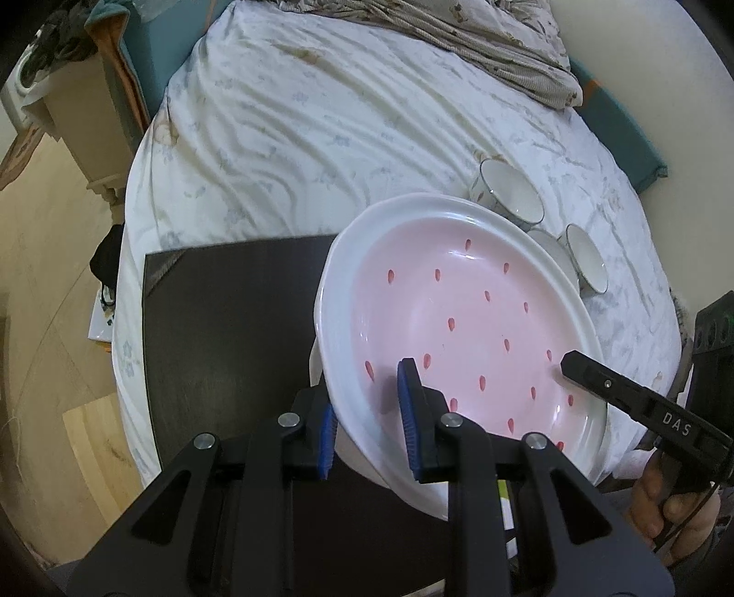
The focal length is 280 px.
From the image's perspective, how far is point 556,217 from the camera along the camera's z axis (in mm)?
401

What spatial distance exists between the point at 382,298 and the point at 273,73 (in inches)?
17.39

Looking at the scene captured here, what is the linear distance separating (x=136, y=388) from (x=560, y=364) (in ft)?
1.136

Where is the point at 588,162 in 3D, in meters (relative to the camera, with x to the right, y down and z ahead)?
(0.659, -0.399, 0.588)

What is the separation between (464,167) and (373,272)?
0.338m

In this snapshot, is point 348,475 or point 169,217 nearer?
point 348,475

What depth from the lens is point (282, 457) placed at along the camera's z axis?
2.53 inches

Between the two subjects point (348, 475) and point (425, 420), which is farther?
point (348, 475)

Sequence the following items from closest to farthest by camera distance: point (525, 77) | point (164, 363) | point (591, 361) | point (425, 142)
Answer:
point (591, 361)
point (164, 363)
point (425, 142)
point (525, 77)

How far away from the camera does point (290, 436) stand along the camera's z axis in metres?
0.072

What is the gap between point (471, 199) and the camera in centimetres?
35.0

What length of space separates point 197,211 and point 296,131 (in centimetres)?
16.7

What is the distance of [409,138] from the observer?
0.373 m

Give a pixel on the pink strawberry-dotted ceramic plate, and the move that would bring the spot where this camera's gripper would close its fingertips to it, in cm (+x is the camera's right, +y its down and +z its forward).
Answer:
[458,321], offset (5.3, -2.0, 3.0)

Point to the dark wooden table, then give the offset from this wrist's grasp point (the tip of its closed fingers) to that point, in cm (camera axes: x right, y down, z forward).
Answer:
(229, 321), offset (-12.1, -1.2, 9.3)

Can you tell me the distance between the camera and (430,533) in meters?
0.203

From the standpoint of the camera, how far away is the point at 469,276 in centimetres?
17.7

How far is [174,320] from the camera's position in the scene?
0.680 feet

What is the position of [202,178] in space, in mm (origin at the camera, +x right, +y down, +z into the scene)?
(-186, -131, 257)
